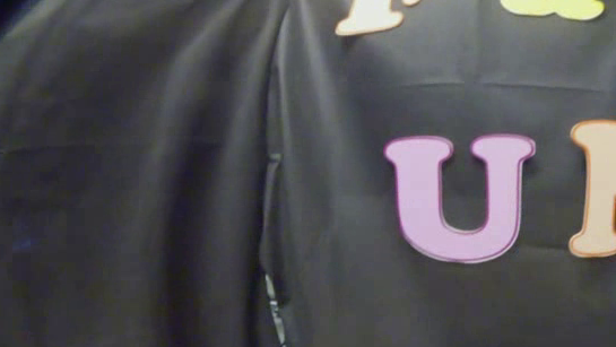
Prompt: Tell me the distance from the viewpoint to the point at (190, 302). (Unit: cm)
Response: 81.5 centimetres from the camera.

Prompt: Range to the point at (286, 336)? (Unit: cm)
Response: Its depth is about 91.0 centimetres.

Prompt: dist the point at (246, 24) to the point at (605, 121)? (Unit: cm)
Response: Straight line: 95.1 centimetres.

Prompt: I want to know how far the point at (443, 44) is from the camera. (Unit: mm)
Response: Roughly 790 millimetres.

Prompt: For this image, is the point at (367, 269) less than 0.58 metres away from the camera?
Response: no

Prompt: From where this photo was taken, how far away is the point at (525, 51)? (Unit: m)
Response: Approximately 0.685 metres.

